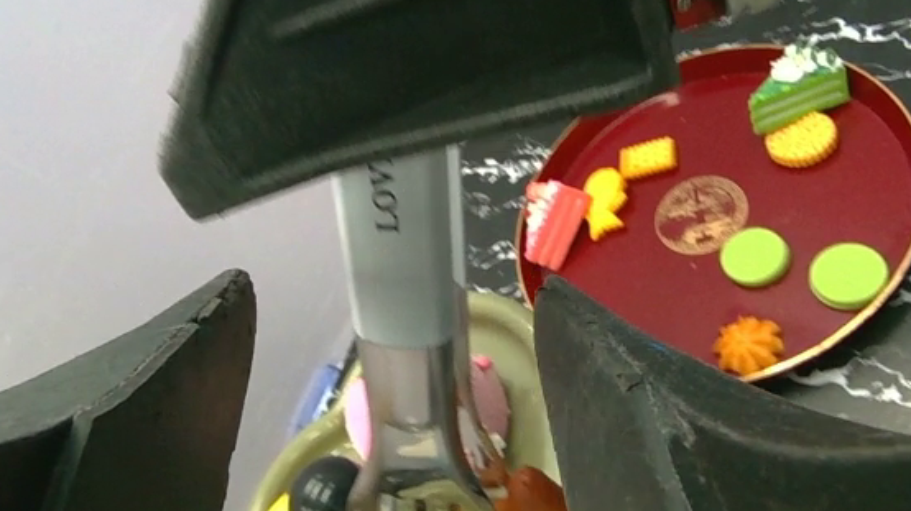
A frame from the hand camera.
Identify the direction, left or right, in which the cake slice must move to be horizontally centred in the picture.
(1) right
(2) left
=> (2) left
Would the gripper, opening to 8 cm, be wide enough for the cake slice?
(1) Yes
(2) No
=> (1) Yes
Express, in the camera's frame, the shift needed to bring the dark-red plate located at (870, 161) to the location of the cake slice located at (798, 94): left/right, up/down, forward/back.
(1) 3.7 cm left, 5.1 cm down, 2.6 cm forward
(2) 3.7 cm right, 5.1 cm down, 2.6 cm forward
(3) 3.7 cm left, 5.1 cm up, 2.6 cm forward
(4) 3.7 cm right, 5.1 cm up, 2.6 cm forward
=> (3) 3.7 cm left, 5.1 cm up, 2.6 cm forward
